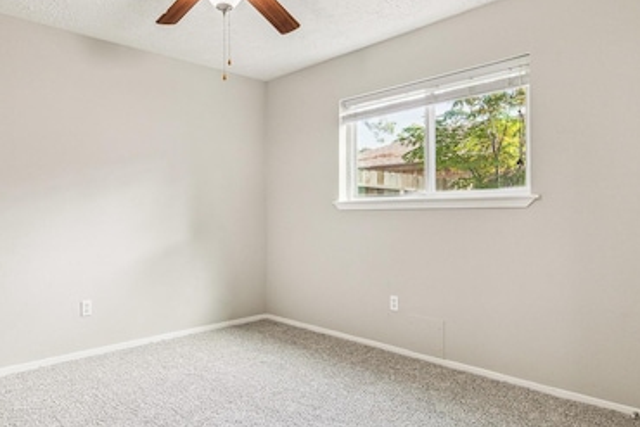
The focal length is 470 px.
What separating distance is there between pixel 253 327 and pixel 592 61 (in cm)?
305

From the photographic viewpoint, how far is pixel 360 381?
9.24 ft

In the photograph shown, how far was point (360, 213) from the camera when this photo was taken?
3.65 meters

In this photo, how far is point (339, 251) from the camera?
12.4 feet

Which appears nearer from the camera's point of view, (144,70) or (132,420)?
(132,420)

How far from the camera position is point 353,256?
3.69 metres

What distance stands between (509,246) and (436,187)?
0.67m

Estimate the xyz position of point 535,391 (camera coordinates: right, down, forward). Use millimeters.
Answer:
(1172, 986, 2703)

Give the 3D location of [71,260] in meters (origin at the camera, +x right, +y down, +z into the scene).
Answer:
(-1.75, 0.33, 3.10)

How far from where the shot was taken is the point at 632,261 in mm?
2432

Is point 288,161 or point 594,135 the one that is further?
point 288,161

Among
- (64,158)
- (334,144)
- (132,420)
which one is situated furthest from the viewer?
(334,144)

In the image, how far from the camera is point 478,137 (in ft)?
10.2

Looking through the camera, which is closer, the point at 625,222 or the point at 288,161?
the point at 625,222

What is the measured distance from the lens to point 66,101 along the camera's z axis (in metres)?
3.09

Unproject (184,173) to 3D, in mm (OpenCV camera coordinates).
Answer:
(-1146, -332, 3778)

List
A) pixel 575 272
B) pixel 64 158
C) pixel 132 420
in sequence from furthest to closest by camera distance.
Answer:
1. pixel 64 158
2. pixel 575 272
3. pixel 132 420

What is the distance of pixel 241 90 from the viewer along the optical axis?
421cm

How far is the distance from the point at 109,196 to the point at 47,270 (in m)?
0.67

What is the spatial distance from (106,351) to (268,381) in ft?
4.35

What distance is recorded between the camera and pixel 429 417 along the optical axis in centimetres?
235

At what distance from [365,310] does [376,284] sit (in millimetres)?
231

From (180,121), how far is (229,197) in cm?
79
